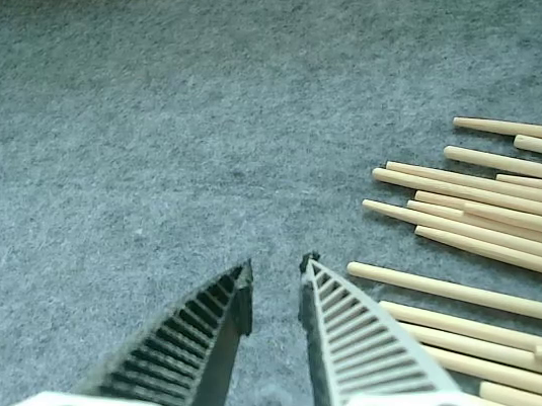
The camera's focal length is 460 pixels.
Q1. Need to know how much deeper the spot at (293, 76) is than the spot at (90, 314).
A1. 1.8 inches

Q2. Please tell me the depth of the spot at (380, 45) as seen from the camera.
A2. 10.2 inches

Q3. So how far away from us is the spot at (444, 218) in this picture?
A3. 7.4 inches

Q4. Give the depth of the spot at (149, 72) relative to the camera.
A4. 12.4 inches

